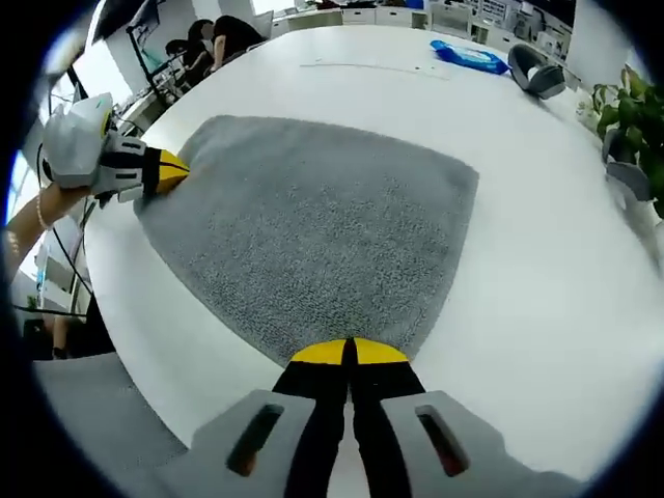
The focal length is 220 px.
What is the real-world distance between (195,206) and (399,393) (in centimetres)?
21.0

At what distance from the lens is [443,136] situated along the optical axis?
192 mm

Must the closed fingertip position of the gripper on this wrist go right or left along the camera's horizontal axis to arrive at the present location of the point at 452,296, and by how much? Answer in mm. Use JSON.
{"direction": "right", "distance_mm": 60}

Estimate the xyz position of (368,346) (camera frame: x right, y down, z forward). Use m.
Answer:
(0.012, 0.050, 0.097)

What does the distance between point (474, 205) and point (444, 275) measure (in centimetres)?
7.2

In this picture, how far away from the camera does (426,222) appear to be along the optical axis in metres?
0.14

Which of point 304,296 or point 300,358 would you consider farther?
point 304,296

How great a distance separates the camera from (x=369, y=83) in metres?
0.26

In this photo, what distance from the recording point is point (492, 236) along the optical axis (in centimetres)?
14.0

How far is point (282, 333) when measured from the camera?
0.12 m

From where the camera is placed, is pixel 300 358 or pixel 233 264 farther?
pixel 233 264

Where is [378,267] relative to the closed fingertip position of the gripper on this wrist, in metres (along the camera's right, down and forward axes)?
(0.009, -0.041, -0.001)

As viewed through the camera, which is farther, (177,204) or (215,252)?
(177,204)

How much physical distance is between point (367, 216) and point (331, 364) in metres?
0.09

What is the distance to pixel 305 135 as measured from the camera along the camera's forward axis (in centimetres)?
18.3

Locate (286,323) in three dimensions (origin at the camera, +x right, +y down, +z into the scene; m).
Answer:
(-0.033, 0.047, 0.119)

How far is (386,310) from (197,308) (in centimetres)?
14.4

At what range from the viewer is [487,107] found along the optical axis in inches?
8.56

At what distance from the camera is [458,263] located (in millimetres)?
128

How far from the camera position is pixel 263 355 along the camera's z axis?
12.4cm

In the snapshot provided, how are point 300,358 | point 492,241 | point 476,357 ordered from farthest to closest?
point 492,241, point 476,357, point 300,358

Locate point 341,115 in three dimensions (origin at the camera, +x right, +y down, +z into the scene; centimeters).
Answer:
(-0.2, -14.5, 22.3)

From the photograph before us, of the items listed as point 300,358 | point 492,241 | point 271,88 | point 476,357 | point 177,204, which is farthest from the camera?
point 271,88

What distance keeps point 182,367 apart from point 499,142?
15.10 inches

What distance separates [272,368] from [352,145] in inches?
7.02

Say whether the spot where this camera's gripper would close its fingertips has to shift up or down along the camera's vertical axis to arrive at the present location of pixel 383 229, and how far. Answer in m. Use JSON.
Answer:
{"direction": "up", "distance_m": 0.063}

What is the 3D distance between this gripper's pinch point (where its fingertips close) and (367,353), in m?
0.04
